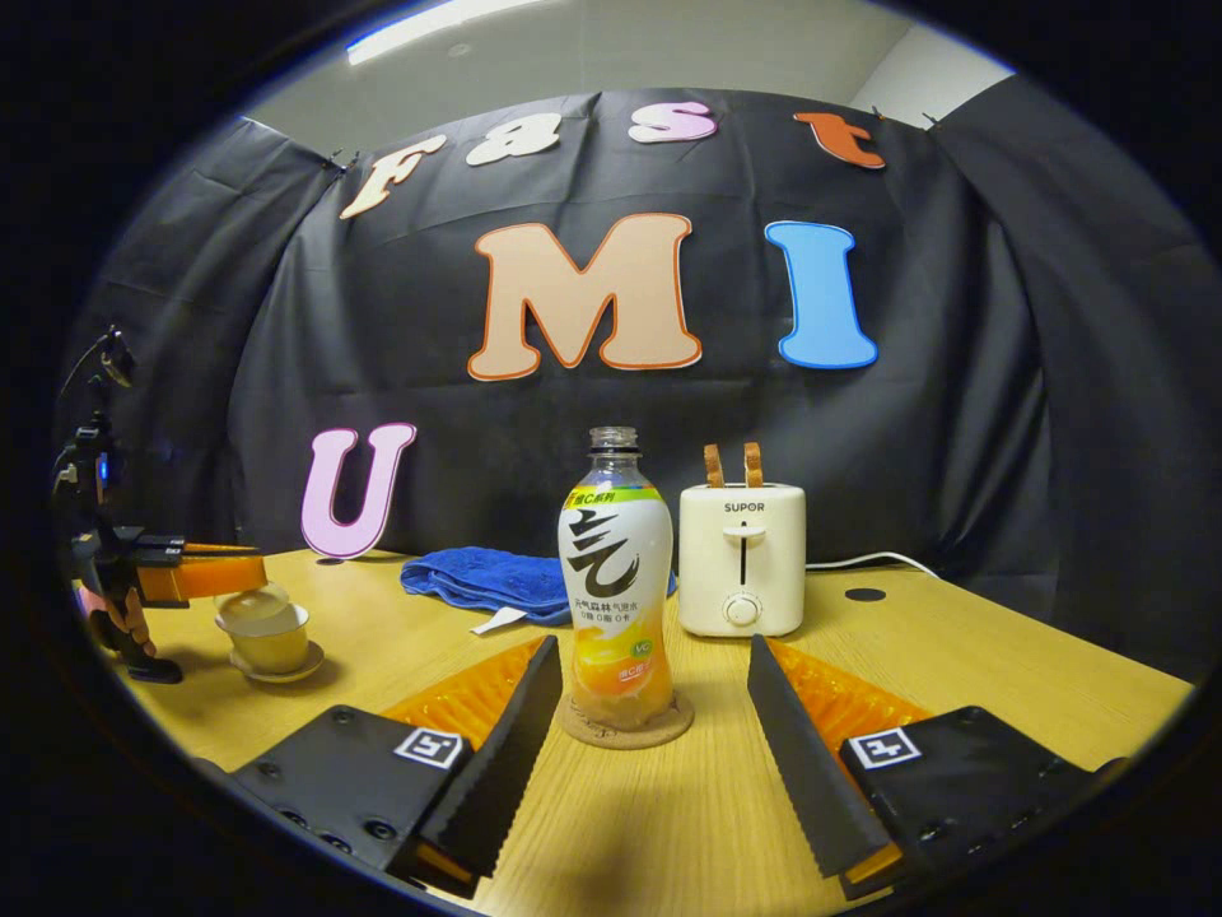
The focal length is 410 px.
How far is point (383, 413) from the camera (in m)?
0.672
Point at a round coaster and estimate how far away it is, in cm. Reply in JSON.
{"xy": [665, 727], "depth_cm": 21.6}
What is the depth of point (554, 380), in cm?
62.2
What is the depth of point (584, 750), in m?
0.193
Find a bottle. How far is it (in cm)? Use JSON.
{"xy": [614, 533], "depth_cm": 19.6}
